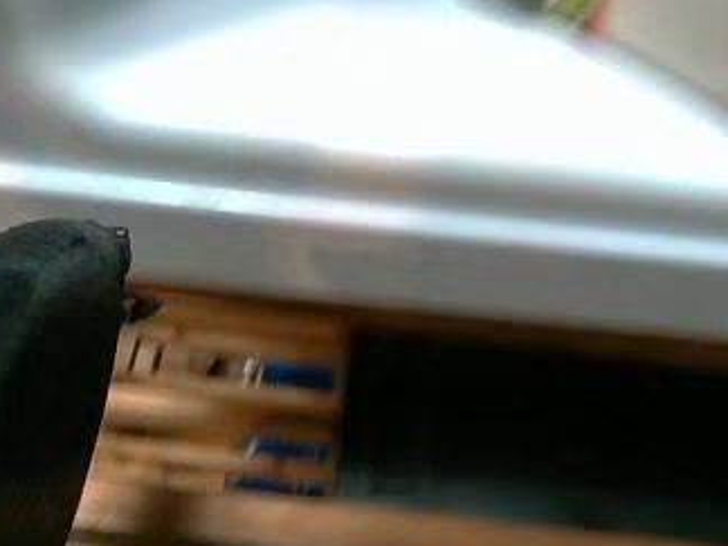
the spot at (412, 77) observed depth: 5 inches
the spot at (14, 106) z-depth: 5 inches
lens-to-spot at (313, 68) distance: 5 inches
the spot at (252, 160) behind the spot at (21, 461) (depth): 2 inches
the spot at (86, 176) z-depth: 5 inches
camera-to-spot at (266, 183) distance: 5 inches
